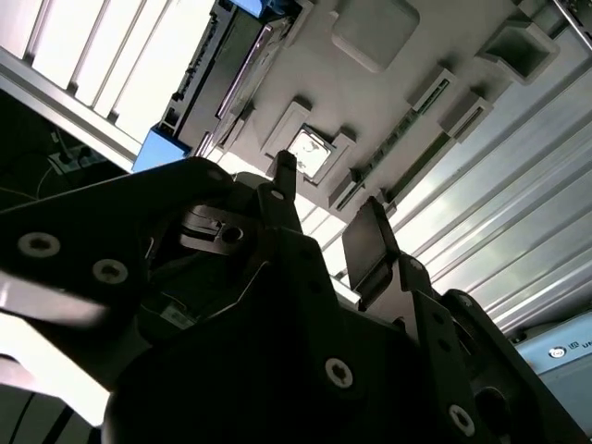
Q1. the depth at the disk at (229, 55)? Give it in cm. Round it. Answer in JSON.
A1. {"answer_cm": 15}

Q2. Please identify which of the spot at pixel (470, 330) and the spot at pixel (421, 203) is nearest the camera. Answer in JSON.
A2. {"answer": "spot at pixel (470, 330)"}

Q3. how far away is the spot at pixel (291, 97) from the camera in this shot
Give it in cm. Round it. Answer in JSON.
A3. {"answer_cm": 30}

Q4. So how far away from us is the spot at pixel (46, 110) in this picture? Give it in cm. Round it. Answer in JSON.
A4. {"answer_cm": 33}

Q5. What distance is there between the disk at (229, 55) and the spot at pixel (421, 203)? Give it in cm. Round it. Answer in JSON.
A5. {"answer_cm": 26}

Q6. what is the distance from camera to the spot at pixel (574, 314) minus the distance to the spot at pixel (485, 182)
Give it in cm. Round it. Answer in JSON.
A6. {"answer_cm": 7}

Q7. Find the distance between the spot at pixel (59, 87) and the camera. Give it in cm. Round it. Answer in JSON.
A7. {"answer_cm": 32}

